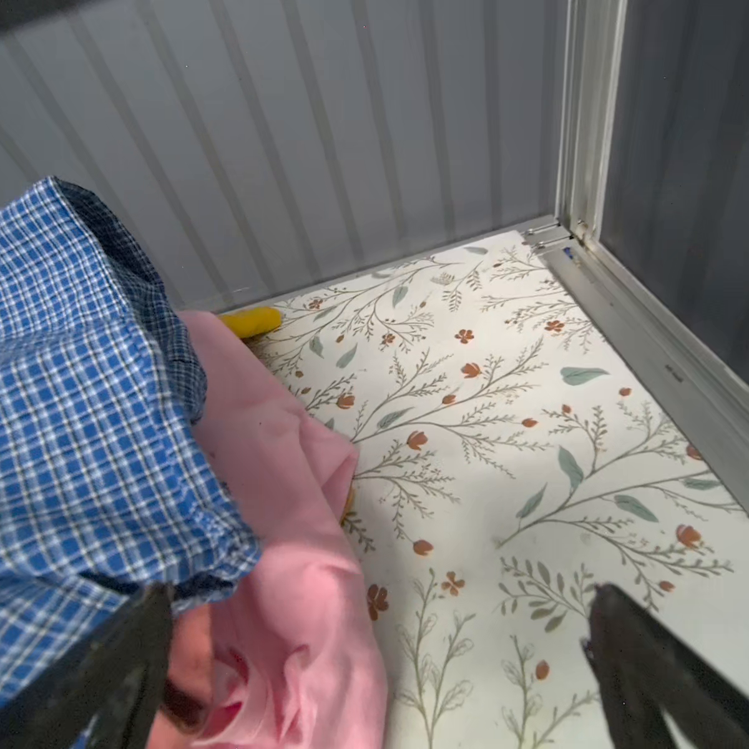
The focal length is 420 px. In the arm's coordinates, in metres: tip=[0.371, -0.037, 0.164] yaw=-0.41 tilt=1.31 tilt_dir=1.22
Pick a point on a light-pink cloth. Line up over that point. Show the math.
Light-pink cloth: at (283, 507)
Spot straight below the gripper: (450, 736)
Offset right in the picture ~ -0.068 m
Offset up in the picture ~ 0.079 m
Picture right, in the arm's axes = (cos(yaw), sin(yaw)) = (cos(-0.41), sin(-0.41)) = (0.917, -0.399)
Picture up, in the arm's axes = (-sin(yaw), cos(yaw)) = (0.399, 0.917)
Move = offset right * picture right + offset up * picture up = -0.068 * (0.917, -0.399) + 0.079 * (0.399, 0.917) = (-0.031, 0.100) m
New position = tip + move = (0.371, -0.037) + (-0.031, 0.100) = (0.340, 0.063) m
Length of the move = sqrt((-0.031)**2 + 0.100**2) = 0.105 m
Lined up to begin with (within 0.02 m)? 0.105 >= 0.02, so no
